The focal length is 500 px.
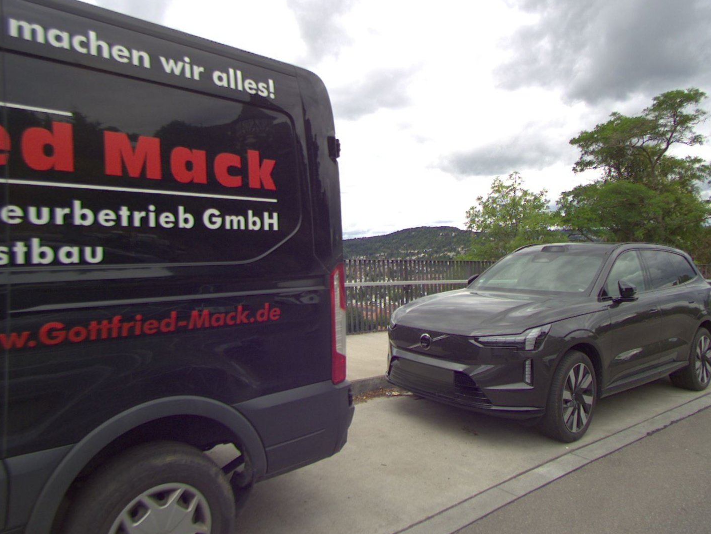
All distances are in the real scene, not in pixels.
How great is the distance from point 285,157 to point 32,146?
110 cm

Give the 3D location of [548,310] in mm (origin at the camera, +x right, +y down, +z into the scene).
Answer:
(1659, 360, 4275)

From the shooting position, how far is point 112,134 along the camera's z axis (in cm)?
193

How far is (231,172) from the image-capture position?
2246 millimetres

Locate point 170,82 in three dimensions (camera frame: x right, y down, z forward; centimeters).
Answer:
(-77, -74, 207)

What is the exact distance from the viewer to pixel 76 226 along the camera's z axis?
1848 mm

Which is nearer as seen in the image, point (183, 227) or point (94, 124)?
point (94, 124)

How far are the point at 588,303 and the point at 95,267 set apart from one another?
13.6 ft

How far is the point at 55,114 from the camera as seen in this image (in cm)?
173

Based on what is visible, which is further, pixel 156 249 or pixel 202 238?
pixel 202 238

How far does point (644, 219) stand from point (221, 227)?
73.1 ft

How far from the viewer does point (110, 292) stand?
1893mm

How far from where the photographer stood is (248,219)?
2.30m

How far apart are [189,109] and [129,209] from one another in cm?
52

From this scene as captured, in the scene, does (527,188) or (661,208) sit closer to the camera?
(661,208)

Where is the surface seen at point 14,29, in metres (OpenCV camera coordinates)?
(-1.14, -0.76, 1.65)

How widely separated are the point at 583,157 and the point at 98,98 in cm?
2618

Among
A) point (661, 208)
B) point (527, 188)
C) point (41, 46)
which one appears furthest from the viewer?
point (527, 188)

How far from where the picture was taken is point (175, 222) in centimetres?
202

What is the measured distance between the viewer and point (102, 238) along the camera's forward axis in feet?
6.25

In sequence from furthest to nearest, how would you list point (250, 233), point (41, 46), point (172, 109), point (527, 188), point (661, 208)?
point (527, 188) → point (661, 208) → point (250, 233) → point (172, 109) → point (41, 46)

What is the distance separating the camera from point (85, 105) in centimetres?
180

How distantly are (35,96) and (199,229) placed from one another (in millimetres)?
723
